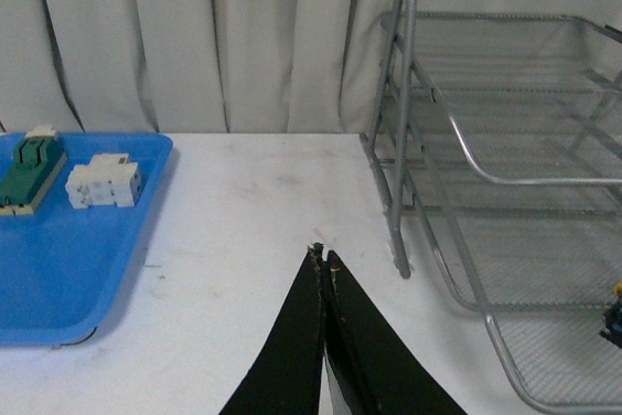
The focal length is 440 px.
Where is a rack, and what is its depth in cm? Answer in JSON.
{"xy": [403, 106], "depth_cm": 44.9}
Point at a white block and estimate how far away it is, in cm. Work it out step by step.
Location: (102, 184)
Edge pixels: (66, 182), (141, 179)
Span in pixels = √((141 - 66)² + (182 - 179)²) = 75 px
Real span ≈ 8.4 cm
Depth = focal length × real span / span in pixels = 440 × 8.4 / 75 = 49.3 cm
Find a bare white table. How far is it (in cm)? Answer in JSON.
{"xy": [244, 217], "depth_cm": 52.1}
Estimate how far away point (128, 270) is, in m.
0.448
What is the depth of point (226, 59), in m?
0.603
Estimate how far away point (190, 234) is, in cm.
49.3
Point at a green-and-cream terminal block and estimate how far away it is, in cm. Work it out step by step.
Location: (28, 174)
Edge pixels: (3, 214), (54, 133)
Span in pixels = √((54 - 3)² + (214 - 133)²) = 96 px
Real span ≈ 12.2 cm
Depth = focal length × real span / span in pixels = 440 × 12.2 / 96 = 55.9 cm
